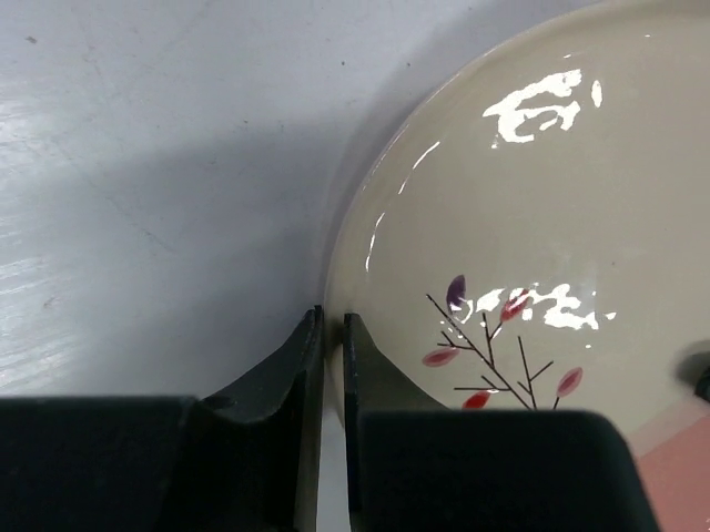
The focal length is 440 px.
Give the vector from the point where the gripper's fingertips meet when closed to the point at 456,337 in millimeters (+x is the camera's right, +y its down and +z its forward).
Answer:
(47, 10, 24)

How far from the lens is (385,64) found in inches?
5.88

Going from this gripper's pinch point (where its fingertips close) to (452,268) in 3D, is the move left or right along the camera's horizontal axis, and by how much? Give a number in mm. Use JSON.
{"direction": "right", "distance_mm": 44}

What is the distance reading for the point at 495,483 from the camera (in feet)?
0.099

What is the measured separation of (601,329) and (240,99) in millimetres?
173

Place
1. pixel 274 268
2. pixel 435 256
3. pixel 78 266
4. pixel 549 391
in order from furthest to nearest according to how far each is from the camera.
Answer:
1. pixel 549 391
2. pixel 435 256
3. pixel 274 268
4. pixel 78 266

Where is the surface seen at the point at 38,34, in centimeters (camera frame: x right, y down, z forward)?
(-7.5, -5.6, 10.2)

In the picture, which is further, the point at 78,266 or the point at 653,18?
the point at 653,18

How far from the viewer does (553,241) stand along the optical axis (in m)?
0.174

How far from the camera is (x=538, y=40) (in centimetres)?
15.9

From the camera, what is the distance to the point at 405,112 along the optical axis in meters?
0.157

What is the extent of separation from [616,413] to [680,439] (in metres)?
0.035

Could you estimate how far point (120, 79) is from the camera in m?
0.112

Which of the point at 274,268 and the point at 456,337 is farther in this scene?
the point at 456,337

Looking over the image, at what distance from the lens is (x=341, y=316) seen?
0.155 m

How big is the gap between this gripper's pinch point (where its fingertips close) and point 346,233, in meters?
0.030

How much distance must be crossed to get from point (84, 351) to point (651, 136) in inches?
8.43

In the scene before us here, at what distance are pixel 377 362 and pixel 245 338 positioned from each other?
2.32 inches

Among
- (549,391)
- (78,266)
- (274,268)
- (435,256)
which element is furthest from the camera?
(549,391)

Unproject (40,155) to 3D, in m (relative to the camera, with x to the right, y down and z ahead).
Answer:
(-0.077, -0.028, 0.106)

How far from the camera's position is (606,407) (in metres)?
0.200

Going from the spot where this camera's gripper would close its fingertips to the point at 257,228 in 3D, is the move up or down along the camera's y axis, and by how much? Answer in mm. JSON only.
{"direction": "up", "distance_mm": 30}

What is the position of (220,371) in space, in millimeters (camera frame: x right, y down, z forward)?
(-42, 33, 138)

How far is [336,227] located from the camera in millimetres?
151

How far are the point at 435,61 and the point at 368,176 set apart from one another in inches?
2.02

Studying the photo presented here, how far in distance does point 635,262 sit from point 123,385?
0.200 meters

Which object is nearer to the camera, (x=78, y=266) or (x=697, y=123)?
(x=78, y=266)
